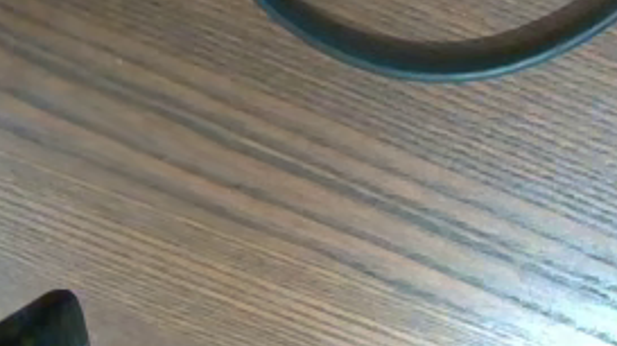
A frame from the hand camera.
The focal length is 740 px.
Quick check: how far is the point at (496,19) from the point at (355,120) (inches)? Just about 1.7 inches.
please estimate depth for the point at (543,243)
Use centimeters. Depth: 19.1 centimeters.
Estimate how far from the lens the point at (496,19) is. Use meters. 0.173 meters from the camera.
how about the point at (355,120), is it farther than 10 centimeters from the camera Yes.
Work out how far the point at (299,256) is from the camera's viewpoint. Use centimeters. Its depth is about 20.5 centimeters.
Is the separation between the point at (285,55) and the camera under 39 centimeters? Yes.
